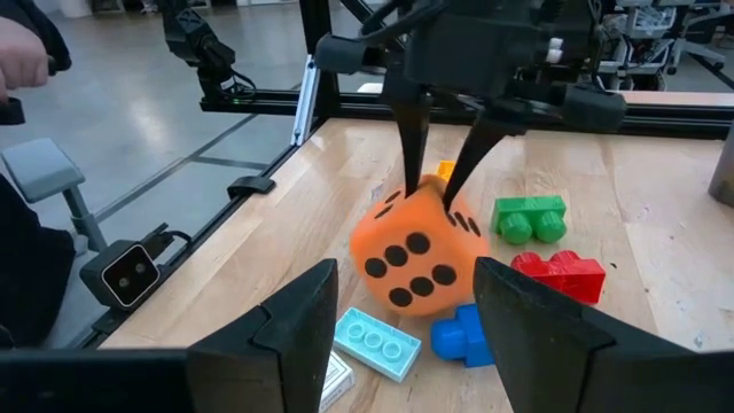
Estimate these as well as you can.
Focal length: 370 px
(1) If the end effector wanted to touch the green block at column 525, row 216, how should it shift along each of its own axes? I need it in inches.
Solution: right: 5.5 inches, down: 3.0 inches, forward: 9.1 inches
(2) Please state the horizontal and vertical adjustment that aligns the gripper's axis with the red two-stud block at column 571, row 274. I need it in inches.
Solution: right: 5.7 inches, down: 3.6 inches
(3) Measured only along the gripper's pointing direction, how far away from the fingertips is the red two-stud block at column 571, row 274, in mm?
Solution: 150 millimeters
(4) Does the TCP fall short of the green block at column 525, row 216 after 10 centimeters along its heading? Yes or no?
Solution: yes
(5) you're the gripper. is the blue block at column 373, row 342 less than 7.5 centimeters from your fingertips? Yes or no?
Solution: no
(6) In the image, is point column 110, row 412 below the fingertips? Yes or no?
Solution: yes
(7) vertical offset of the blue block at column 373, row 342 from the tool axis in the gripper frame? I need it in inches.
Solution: down: 5.3 inches
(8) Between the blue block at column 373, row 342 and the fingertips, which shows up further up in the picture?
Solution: the fingertips
